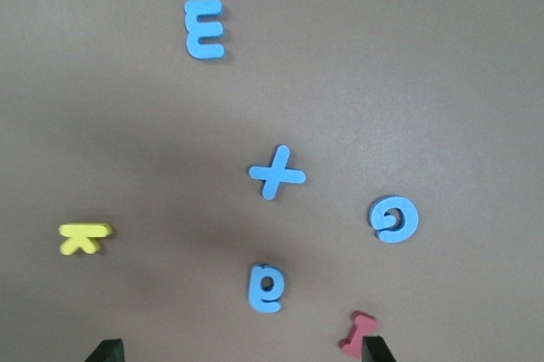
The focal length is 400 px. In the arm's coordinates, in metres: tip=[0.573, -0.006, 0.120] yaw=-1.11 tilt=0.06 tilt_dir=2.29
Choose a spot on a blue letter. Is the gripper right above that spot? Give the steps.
Blue letter: at (262, 299)
Spot straight below the gripper: (263, 258)
Error right in the image ~ 0.000 m
Error up in the image ~ -0.028 m
Image right, in the arm's axes = (cos(yaw), sin(yaw)) = (cos(-1.11), sin(-1.11)) = (0.445, -0.896)
Image up, in the arm's axes = (-sin(yaw), cos(yaw)) = (0.896, 0.445)
Move = error right * image right + error up * image up = 0.000 * (0.445, -0.896) + (-0.028) * (0.896, 0.445) = (-0.025, -0.012) m
New position = tip + move = (0.573, -0.006) + (-0.025, -0.012) = (0.548, -0.018) m
Length of the move = sqrt((-0.025)**2 + (-0.012)**2) = 0.028 m
Lined up (within 0.02 m)? 0.028 >= 0.02, so no
